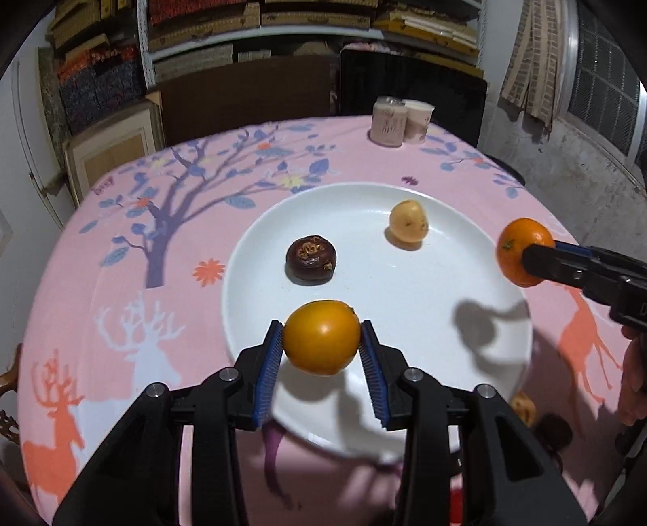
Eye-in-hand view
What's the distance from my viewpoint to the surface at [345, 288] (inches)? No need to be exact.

8 in

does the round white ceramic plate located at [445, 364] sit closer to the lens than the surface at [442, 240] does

yes

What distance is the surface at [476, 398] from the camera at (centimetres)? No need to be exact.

6 cm

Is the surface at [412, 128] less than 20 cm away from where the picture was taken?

no

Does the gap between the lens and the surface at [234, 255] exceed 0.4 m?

no

